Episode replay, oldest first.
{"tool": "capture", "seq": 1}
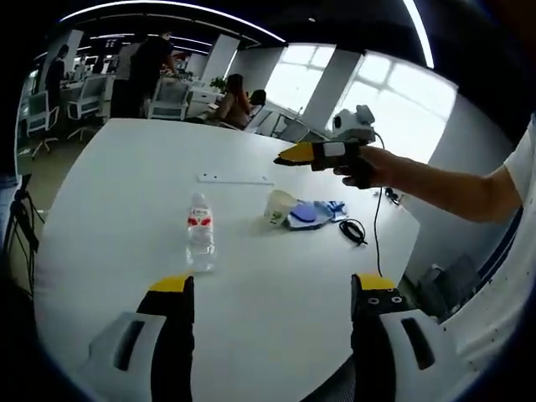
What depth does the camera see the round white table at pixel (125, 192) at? Roughly 32 cm.
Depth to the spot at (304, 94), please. Roughly 320 cm.
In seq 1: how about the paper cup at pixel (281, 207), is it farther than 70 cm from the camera No.
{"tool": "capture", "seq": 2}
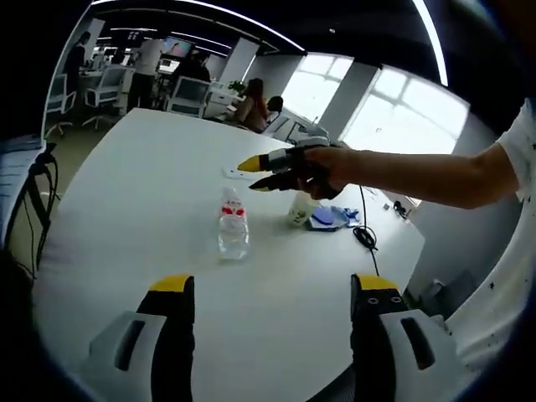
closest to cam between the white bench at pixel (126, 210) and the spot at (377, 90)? The white bench at pixel (126, 210).
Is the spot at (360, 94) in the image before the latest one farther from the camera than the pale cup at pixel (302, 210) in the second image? Yes.
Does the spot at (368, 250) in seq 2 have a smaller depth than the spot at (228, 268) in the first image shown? No.
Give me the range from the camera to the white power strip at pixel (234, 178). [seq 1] Roughly 58 cm.
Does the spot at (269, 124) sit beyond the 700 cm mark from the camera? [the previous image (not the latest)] No.
